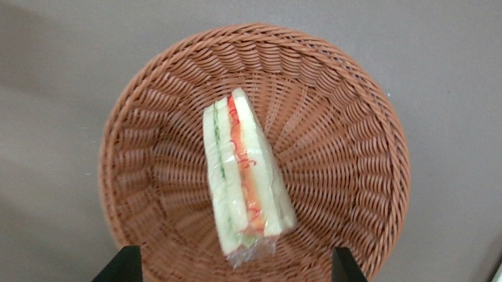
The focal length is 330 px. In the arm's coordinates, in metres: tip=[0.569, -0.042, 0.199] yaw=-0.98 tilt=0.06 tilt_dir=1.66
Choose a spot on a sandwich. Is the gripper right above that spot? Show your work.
Sandwich: pixel (243, 174)
Where the gripper would land: (252, 204)
Gap right in the image ≈ -0.009 m
Gap up in the image ≈ 0.019 m
Image right, in the arm's axes = (cos(yaw), sin(yaw)) = (cos(-0.98), sin(-0.98)) = (0.557, -0.830)
Image up, in the arm's axes = (-sin(yaw), cos(yaw)) = (0.830, 0.557)
Move = gap right × image right + gap up × image up = -0.009 × (0.557, -0.830) + 0.019 × (0.830, 0.557) = (0.011, 0.018) m
New position = tip + move = (0.569, -0.042) + (0.011, 0.018) = (0.580, -0.024) m
Length of the move = √(0.011² + 0.018²) = 0.021 m
Lined up (within 0.02 m)? 0.021 ≥ 0.02, so no
